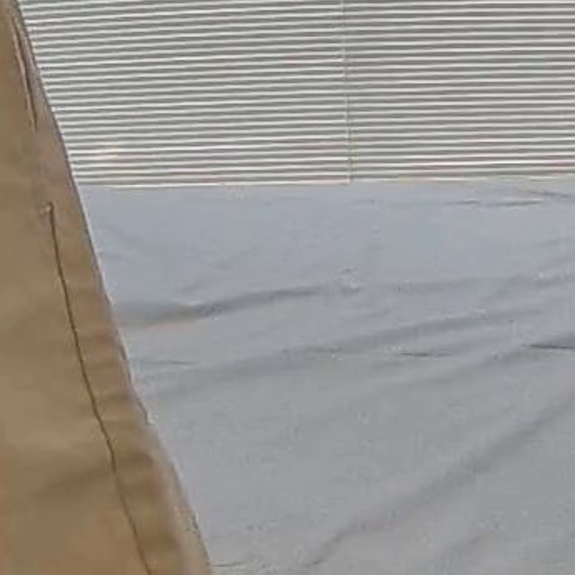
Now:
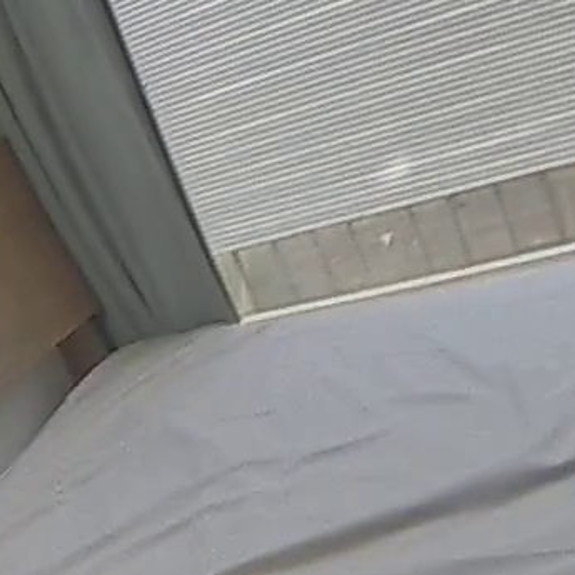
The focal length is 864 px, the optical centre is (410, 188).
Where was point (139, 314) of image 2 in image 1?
out of view
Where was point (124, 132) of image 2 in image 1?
out of view
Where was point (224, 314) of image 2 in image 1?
out of view
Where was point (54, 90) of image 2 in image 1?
out of view
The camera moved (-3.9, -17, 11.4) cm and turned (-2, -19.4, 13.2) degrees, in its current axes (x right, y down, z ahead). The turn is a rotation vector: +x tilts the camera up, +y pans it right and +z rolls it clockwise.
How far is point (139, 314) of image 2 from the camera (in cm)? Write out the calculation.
Match in image 1: out of view, so can't triangulate
Estimated depth ≈ 161.8 cm
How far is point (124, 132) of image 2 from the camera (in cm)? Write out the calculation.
Match in image 1: out of view, so can't triangulate
Estimated depth ≈ 150.0 cm
